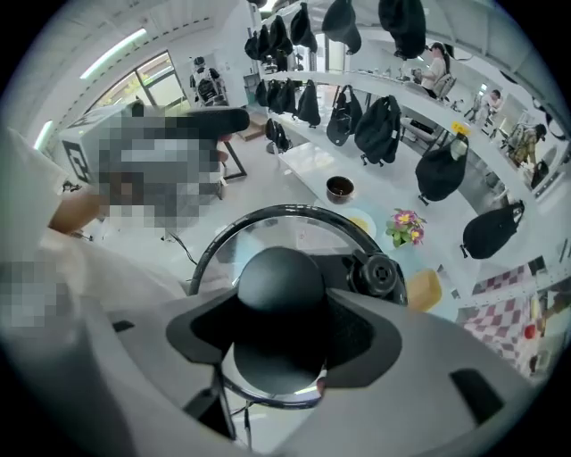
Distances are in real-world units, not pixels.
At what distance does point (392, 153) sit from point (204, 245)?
154.9 cm

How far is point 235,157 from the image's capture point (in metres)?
1.418

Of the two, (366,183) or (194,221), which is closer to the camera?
(366,183)

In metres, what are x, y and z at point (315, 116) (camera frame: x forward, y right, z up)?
(0.631, 0.177, 0.613)

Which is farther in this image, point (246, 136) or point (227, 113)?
point (246, 136)

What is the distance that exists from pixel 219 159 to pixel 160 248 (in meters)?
1.848

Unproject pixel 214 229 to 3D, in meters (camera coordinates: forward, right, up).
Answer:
(1.310, -0.721, -0.052)

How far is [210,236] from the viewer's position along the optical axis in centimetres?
127.9

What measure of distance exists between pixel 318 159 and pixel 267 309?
154.9 cm

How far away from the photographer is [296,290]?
0.094 meters

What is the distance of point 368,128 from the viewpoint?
407mm

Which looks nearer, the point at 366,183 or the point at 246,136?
the point at 366,183

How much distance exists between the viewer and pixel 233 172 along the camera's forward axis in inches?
66.88

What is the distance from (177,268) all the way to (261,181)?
4.406 feet

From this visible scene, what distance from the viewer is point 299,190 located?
143.6cm

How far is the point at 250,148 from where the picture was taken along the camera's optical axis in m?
2.028

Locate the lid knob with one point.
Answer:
(278,283)

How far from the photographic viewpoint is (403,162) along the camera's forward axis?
1.799 feet
